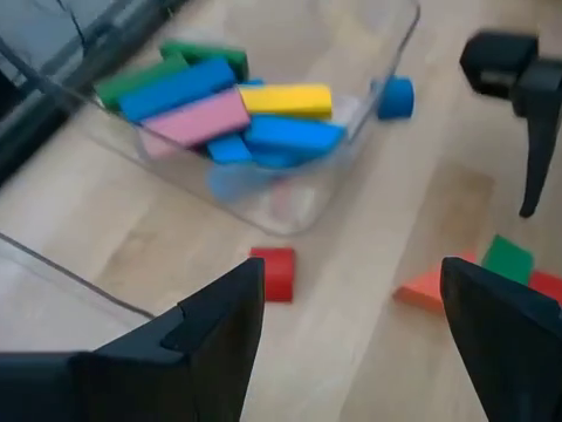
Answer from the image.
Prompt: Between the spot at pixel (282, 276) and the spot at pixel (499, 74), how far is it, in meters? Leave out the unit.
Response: 0.183

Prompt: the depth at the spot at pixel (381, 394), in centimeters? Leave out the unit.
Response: 22.6

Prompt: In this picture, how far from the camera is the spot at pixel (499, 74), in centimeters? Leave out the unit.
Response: 21.9

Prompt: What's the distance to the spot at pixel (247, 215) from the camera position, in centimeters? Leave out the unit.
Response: 29.0

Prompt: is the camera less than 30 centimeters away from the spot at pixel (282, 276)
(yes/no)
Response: Yes

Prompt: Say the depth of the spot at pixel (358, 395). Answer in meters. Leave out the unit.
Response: 0.227

